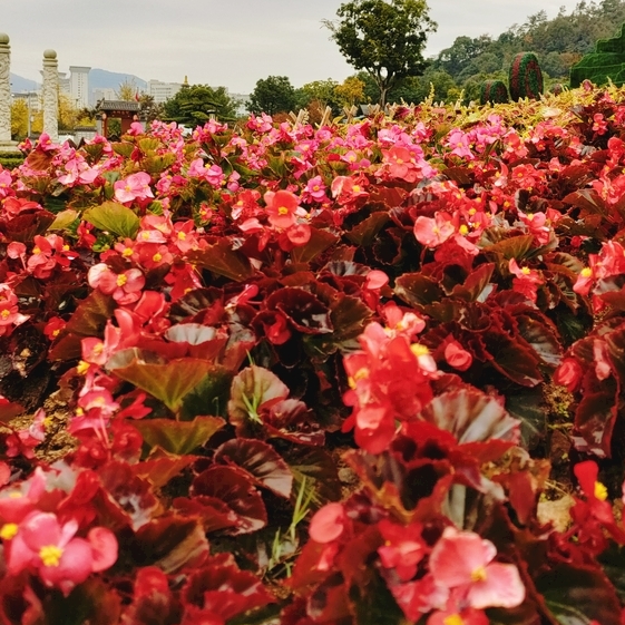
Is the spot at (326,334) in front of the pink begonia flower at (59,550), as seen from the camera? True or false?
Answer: false
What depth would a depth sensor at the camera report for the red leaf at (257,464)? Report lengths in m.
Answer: 0.487 metres
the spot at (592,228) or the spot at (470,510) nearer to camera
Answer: the spot at (470,510)
